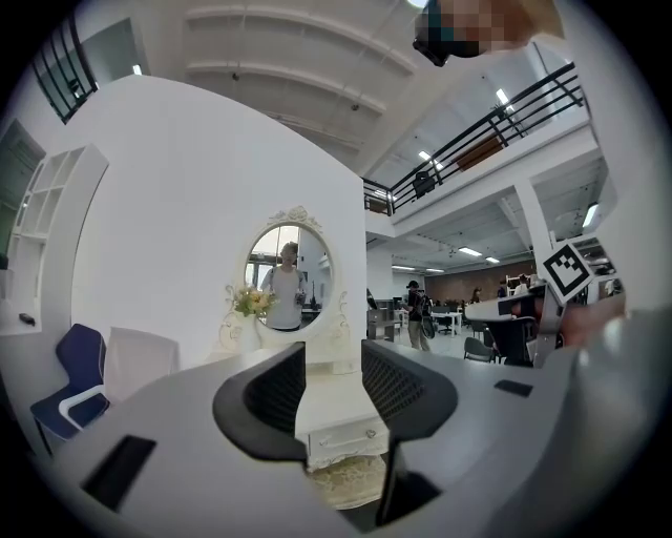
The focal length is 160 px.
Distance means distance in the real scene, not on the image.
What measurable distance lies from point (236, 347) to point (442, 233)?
4.360m

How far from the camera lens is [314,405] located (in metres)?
0.424

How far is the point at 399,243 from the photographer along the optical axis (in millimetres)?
3808

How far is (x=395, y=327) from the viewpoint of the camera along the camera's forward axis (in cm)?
403.6

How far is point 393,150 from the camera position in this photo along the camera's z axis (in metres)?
3.831

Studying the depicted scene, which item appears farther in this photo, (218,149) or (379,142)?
(379,142)

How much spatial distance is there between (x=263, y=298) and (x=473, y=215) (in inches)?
147.55

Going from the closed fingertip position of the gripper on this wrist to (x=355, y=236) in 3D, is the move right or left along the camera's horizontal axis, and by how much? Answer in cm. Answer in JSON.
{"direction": "right", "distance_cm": 12.4}

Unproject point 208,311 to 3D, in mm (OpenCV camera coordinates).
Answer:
(-570, 203, 590)

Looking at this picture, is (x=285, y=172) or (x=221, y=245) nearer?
(x=221, y=245)

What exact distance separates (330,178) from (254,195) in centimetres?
51.7

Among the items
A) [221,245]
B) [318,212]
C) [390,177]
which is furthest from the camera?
[390,177]

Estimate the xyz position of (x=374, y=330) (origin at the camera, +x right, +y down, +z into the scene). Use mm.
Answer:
(972, 1573, 3684)

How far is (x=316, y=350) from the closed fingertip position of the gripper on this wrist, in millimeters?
752

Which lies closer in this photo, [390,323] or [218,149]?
[218,149]

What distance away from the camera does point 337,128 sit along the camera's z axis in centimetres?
414.6

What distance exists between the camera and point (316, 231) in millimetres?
848

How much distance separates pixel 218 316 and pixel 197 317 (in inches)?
4.18

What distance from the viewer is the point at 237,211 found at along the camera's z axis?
69.9 centimetres

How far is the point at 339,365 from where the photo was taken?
673 millimetres

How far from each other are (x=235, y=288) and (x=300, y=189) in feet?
2.123

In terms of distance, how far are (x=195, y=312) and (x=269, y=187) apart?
73.5 centimetres

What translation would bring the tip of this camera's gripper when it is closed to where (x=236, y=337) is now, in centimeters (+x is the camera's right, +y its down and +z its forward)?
(-45.0, 26.8, 50.4)

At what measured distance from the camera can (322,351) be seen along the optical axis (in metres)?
0.766

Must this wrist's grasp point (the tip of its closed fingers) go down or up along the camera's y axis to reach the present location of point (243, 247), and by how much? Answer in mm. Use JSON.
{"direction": "up", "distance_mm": 145}

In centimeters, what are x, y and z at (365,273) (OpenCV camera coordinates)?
(19.8, 4.5, 99.4)

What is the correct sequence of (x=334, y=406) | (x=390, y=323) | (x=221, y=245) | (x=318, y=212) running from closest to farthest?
(x=334, y=406)
(x=221, y=245)
(x=318, y=212)
(x=390, y=323)
